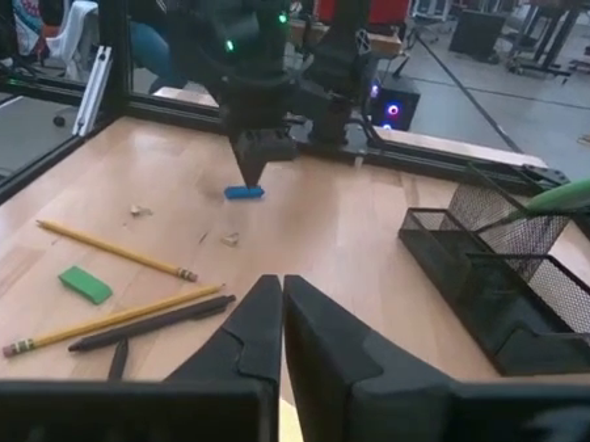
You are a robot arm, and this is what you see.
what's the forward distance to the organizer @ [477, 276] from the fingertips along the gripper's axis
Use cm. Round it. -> 27 cm
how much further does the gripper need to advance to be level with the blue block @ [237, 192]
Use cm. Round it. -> 44 cm
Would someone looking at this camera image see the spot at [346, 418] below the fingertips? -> yes
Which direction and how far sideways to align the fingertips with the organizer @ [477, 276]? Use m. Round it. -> right by 0.22 m
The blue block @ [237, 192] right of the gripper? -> no
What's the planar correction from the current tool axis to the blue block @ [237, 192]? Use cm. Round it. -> left by 1 cm, down by 9 cm
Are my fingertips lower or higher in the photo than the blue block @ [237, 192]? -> lower
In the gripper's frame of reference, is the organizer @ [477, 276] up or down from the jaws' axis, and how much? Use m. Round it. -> down by 0.13 m
